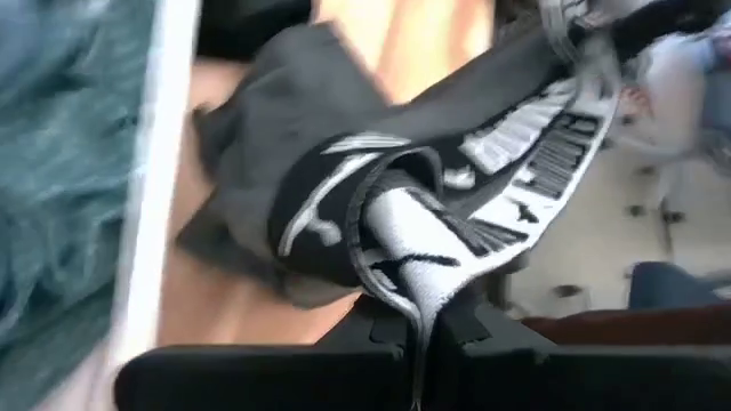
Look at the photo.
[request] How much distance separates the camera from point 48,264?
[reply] ~214 mm
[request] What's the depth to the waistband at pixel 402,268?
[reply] ~91 mm
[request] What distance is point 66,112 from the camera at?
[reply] ~242 mm
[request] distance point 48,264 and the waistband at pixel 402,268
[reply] ~232 mm
